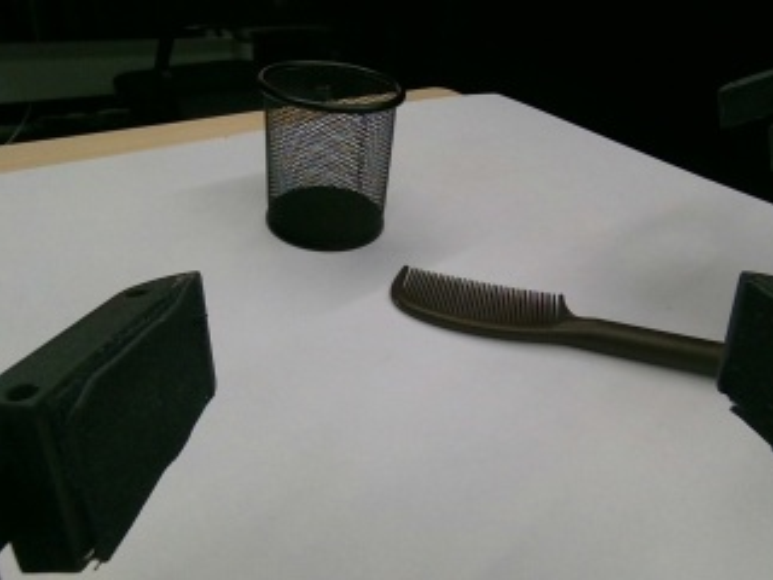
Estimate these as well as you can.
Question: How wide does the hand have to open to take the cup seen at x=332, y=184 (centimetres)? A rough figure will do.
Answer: Just about 8 cm.

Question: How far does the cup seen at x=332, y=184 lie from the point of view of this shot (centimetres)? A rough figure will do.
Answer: The camera is 32 cm from the cup seen at x=332, y=184.

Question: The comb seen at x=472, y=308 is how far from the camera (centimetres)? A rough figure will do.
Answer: Maybe 32 cm.

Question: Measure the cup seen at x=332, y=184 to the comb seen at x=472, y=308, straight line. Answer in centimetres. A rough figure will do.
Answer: roughly 11 cm

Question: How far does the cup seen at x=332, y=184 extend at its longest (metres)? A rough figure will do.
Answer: My estimate is 0.13 m.

